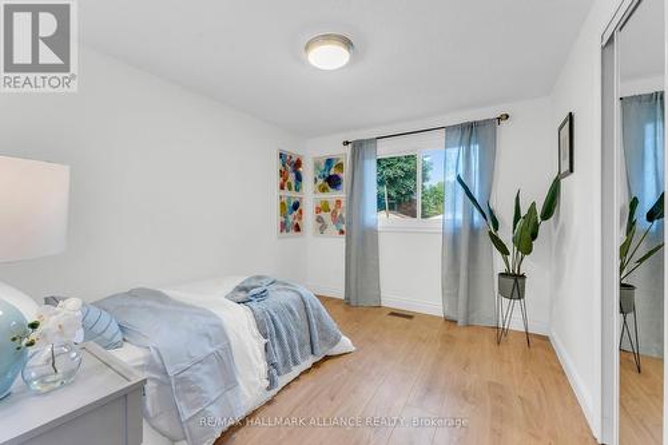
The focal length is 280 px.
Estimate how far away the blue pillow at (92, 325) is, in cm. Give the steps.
Edge pixels: (60, 296), (117, 348)
True size ≈ 36.7 cm
Apparent size = √((117 - 60)² + (348 - 296)²) = 77 px
Depth = focal length × true size / apparent size = 280 × 36.7 / 77 = 133.5 cm
